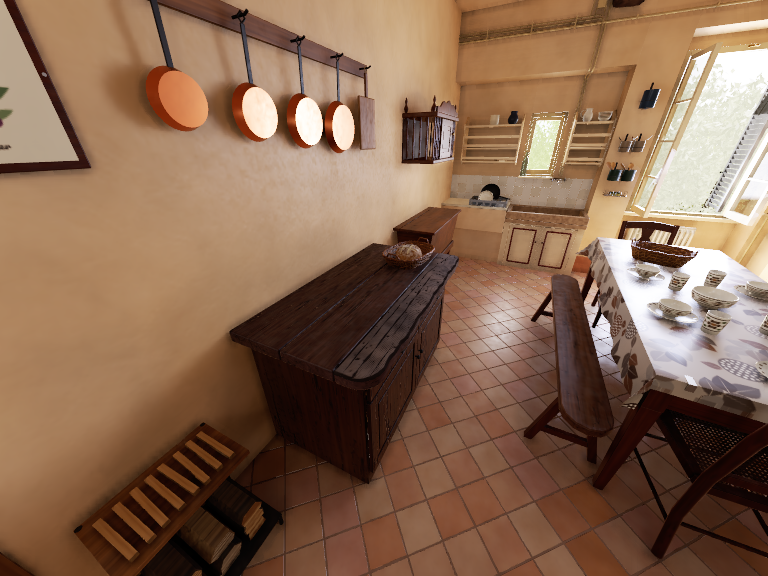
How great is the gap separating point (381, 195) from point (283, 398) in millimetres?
1657

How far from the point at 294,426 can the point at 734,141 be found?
7456 millimetres

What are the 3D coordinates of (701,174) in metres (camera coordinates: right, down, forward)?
(5.385, -1.925, 4.682)

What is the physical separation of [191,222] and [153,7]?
587 millimetres

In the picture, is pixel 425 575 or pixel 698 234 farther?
pixel 698 234

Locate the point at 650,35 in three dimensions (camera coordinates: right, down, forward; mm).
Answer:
(2519, -2387, 2609)

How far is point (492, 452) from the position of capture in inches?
61.39

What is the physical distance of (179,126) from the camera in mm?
866

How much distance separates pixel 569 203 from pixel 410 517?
4005mm

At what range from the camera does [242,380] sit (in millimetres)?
1357

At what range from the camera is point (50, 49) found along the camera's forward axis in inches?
25.56

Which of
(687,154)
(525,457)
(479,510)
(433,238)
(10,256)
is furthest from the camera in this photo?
(687,154)

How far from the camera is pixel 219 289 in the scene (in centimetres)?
115.3

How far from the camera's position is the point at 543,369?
2.124m

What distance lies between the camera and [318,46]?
1346mm

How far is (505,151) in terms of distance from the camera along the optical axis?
12.315ft

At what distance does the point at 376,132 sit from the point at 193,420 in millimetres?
2036

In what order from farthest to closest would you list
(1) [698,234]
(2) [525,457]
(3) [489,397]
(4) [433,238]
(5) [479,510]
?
(1) [698,234] → (4) [433,238] → (3) [489,397] → (2) [525,457] → (5) [479,510]

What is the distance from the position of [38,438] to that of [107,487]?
0.311m

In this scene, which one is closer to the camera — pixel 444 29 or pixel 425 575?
pixel 425 575

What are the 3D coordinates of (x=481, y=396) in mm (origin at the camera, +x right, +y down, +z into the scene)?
(672, 748, 1904)

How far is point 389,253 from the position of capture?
5.752 feet

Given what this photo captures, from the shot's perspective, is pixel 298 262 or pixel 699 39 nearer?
pixel 298 262
